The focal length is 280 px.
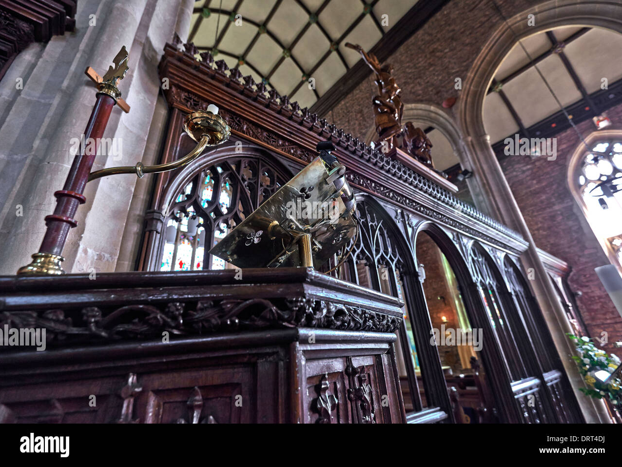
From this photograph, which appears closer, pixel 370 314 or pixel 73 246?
pixel 370 314

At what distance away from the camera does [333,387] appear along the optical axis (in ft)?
1.91

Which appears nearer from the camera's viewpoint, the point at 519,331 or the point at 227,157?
the point at 227,157

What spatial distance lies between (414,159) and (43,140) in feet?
13.1

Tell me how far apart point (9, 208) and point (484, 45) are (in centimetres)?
810

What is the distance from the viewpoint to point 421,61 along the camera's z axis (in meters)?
7.38

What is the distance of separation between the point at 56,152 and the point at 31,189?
0.58 ft

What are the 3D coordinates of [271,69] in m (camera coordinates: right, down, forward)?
(-1.30, -5.45, 9.27)

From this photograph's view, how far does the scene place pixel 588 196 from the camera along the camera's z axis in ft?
25.9

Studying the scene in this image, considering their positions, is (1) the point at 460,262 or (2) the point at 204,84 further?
(1) the point at 460,262

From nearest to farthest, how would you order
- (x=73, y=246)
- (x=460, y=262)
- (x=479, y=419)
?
(x=73, y=246) → (x=479, y=419) → (x=460, y=262)

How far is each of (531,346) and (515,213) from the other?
2402mm

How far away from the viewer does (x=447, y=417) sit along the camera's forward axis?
234 centimetres

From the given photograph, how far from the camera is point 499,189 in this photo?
5.23 m

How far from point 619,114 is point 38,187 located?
39.6 feet

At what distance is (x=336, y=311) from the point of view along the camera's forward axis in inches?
22.2

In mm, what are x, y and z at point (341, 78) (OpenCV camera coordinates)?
(992, -5009, 8994)

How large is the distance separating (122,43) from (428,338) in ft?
10.1

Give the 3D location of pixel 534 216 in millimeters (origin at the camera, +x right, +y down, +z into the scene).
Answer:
(6864, -509, 8521)

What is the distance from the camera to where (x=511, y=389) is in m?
2.86

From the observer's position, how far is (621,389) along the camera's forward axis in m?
3.31

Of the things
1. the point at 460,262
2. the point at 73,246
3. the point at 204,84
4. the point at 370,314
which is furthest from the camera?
the point at 460,262

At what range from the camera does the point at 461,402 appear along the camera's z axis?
4.33 meters
